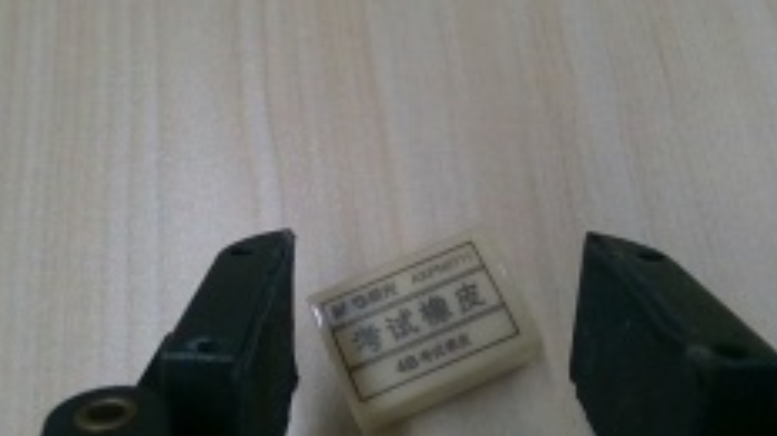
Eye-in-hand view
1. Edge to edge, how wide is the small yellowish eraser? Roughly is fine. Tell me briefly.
Probably around 31 millimeters.
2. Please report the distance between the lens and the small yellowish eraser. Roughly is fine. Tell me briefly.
Around 116 millimeters.
